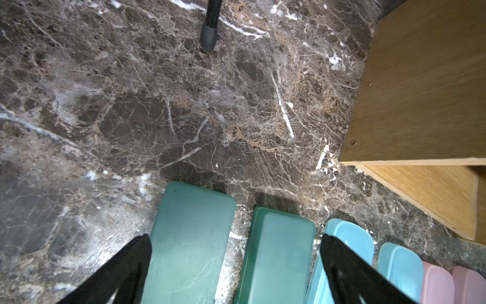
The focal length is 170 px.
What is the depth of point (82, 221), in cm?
15.0
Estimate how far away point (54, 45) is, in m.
0.16
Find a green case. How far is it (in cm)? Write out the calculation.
Pixel: (274, 278)
Endpoints: (244, 254), (309, 268)
Size in pixels = √((309 - 244)² + (268 - 254)²) = 66 px
Physical size ≈ 7.2 cm
Distance from the camera = focal length · physical size / size in pixels = 170 · 7.2 / 66 = 18.5 cm
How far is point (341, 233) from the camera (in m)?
0.21
